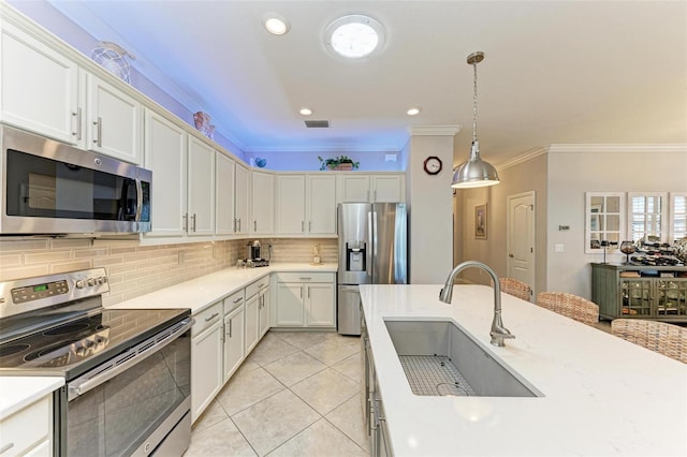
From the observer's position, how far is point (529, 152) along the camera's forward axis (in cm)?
459

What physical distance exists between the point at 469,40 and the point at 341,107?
138 centimetres

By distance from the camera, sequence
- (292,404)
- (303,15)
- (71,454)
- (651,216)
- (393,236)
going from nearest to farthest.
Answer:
(71,454) < (303,15) < (292,404) < (393,236) < (651,216)

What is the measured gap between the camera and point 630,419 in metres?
0.72

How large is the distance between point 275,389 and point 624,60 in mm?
3856

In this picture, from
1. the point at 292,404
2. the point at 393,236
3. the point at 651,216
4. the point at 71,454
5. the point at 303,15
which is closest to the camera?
the point at 71,454

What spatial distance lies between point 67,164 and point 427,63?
235 centimetres

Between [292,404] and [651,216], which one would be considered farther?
[651,216]

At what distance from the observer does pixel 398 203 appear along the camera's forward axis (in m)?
3.51

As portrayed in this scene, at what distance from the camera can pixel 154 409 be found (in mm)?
1442

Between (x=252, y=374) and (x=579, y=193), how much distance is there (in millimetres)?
5222

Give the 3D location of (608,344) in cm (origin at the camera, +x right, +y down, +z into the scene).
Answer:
(117, 52, 120)

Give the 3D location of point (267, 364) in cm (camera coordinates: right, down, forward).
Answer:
(-79, 141, 282)

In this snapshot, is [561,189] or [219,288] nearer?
[219,288]

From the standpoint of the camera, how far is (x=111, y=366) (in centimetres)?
116

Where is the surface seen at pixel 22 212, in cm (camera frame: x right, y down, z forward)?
(-127, -6, 107)

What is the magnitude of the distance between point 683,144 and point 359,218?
508 centimetres

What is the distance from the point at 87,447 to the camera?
1.08 meters

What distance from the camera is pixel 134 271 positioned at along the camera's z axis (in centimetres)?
204

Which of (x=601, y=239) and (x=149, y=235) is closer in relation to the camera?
(x=149, y=235)

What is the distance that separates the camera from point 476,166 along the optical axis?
1.87 metres

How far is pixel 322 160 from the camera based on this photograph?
427cm

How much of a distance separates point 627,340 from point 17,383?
2.61m
